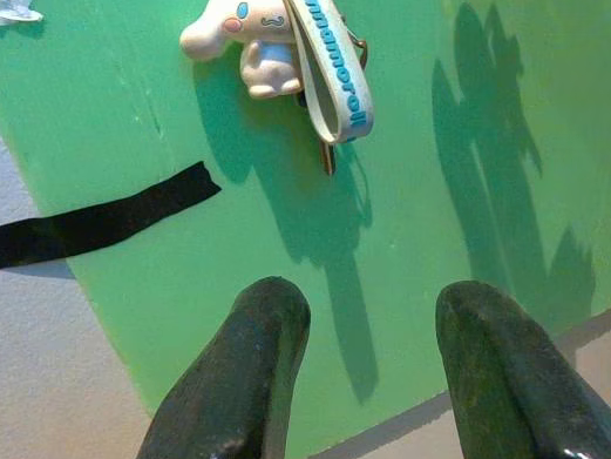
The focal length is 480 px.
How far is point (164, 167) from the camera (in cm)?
18.4
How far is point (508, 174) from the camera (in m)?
0.260
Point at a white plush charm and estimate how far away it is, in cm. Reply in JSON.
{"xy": [246, 34], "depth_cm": 15.3}
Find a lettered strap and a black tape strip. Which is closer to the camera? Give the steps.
Lettered strap: pixel (328, 56), depth ~ 14.7 cm
Black tape strip: pixel (69, 225), depth ~ 18.1 cm
Depths: 14.7 < 18.1
Closer: lettered strap
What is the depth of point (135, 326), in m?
0.209
